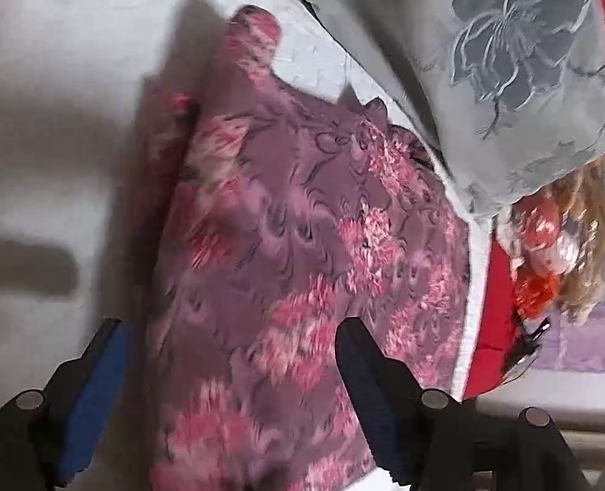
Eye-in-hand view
Relative to the point at (189, 395), how far back does the grey flowered pillow near (498, 26) sit, in cm? Return JSON.
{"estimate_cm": 10.0}

Relative to the point at (79, 14), how far back does the garment near (301, 254) sit, in cm? Return JSON.
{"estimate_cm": 6.4}

Relative to the point at (204, 253), how far back does the point at (206, 77) sit, in cm? Return JSON.
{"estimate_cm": 3.1}

